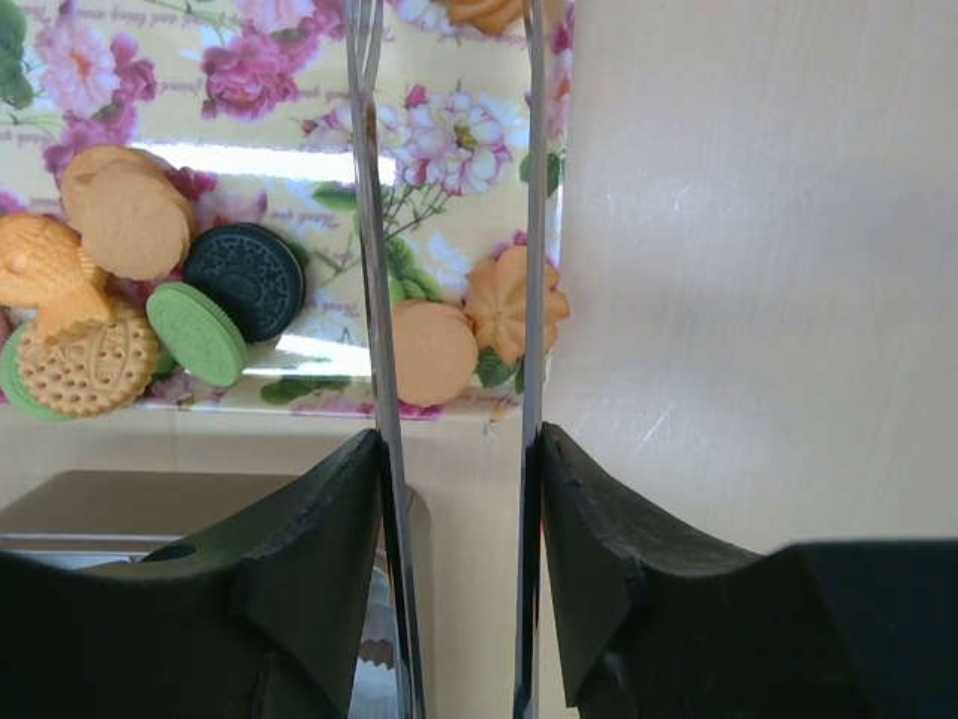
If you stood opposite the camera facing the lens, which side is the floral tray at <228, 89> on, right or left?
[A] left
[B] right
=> [B]
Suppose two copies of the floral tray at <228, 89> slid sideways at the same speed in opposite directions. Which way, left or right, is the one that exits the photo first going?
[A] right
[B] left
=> [B]
